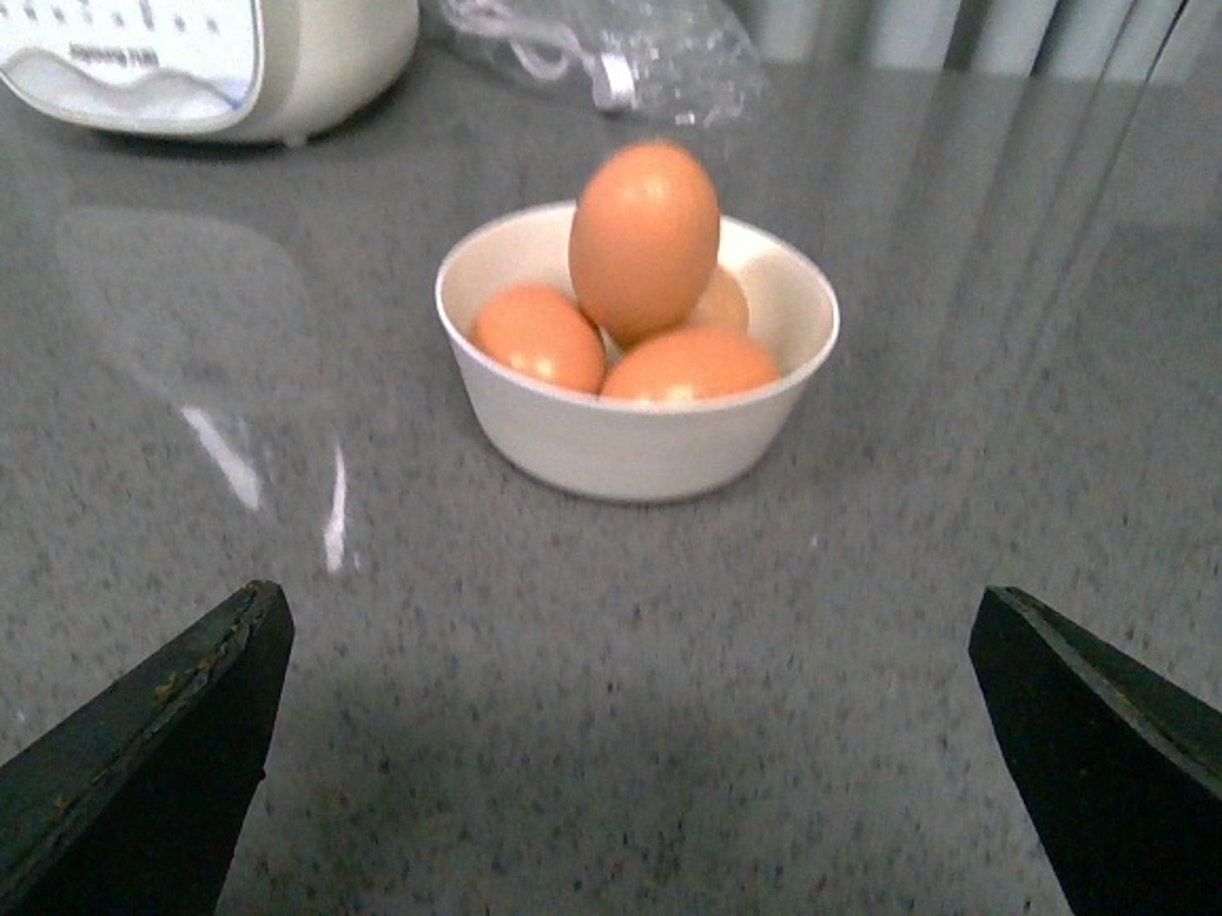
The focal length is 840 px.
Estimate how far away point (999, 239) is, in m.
0.395
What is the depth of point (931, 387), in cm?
29.8
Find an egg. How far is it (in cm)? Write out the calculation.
Location: (646, 210)
Edge pixels: (643, 142), (643, 336)
Span in pixels = 336 - 142 = 194 px
True span ≈ 5.4 cm
Depth = focal length * true span / span in pixels = 840 * 5.4 / 194 = 23.4 cm
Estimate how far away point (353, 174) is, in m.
0.432
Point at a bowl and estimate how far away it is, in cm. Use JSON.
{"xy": [611, 450], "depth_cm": 22.3}
